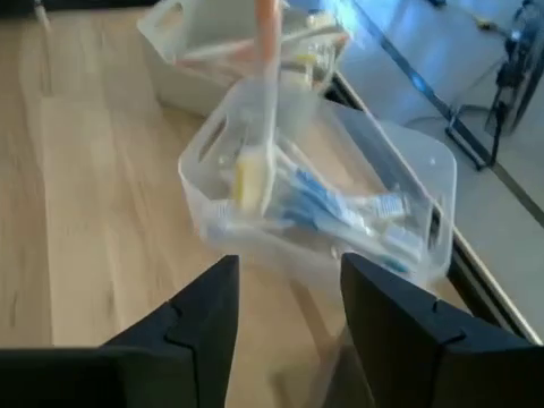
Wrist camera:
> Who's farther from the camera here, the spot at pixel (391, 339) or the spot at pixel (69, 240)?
The spot at pixel (69, 240).
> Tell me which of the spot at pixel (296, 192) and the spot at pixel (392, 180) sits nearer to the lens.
The spot at pixel (296, 192).
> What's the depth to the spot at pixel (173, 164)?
35.9 cm.
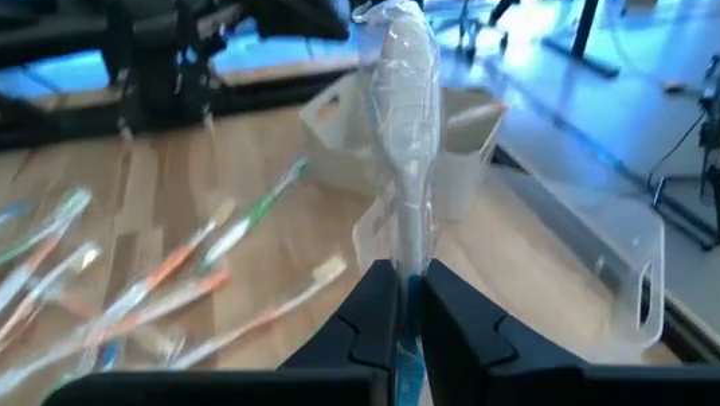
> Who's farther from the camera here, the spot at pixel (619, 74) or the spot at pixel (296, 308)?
The spot at pixel (619, 74).
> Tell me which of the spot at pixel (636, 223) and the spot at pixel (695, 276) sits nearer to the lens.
The spot at pixel (636, 223).
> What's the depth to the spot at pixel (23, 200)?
48.3 cm.
